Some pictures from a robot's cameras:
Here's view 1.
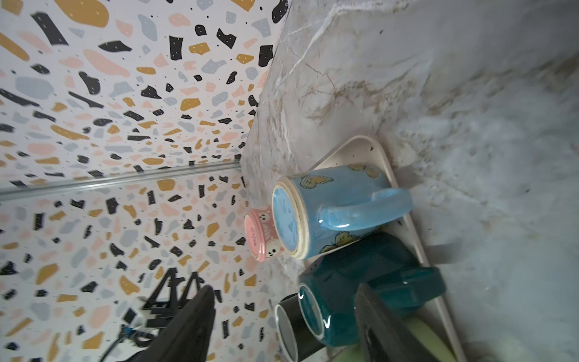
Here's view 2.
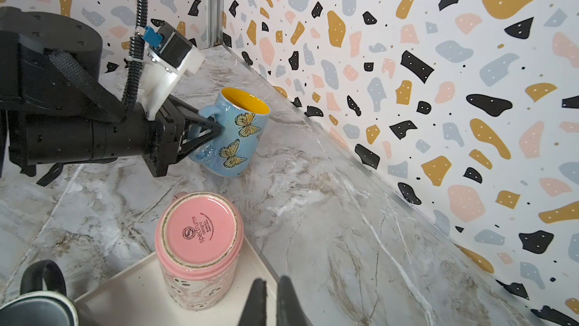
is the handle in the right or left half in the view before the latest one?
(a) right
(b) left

a

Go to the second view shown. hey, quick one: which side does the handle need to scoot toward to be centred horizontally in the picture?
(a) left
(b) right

b

